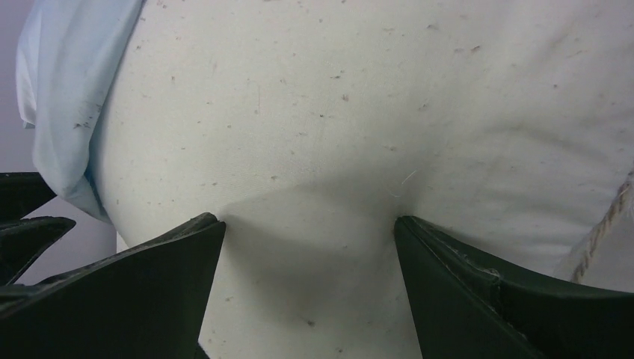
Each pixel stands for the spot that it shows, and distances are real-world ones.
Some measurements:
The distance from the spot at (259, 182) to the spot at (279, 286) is 47 millimetres.
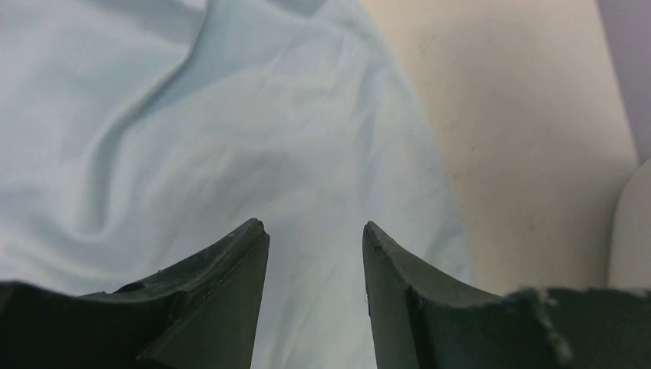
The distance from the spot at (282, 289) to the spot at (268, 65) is 192 millimetres.
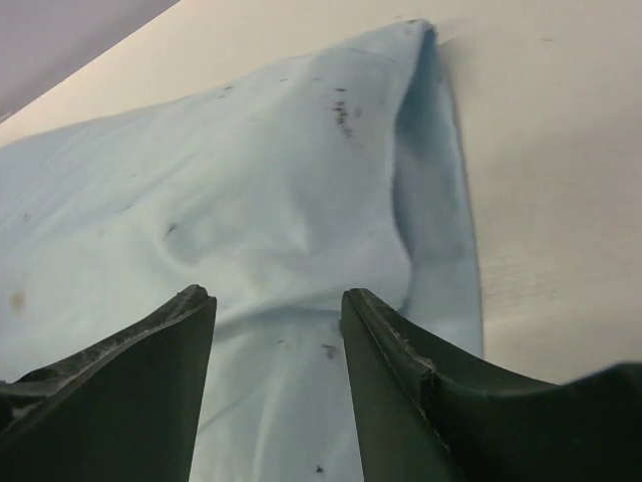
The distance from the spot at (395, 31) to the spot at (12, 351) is 373 millimetres.
